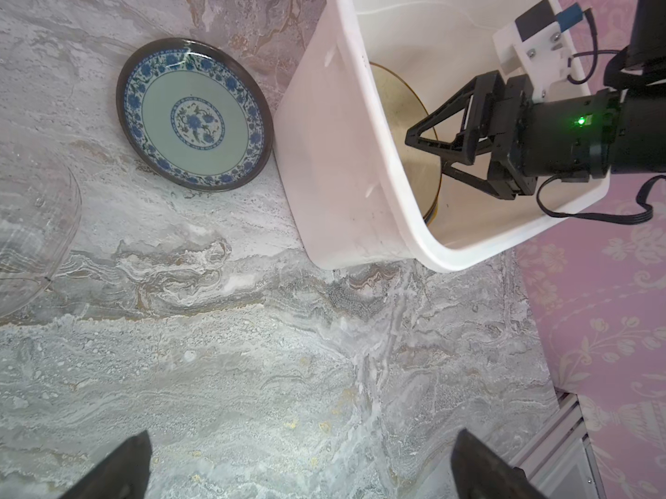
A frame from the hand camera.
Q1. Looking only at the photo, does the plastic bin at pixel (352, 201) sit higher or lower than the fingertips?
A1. Higher.

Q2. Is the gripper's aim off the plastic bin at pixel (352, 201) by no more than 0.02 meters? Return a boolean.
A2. False

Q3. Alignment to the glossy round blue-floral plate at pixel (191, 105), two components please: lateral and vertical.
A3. 0.110 meters to the left / 0.088 meters up.

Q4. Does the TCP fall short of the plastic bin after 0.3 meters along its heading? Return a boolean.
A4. False

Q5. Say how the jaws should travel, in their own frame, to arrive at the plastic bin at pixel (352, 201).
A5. 0.045 meters to the right / 0.021 meters up / 0.192 meters forward.

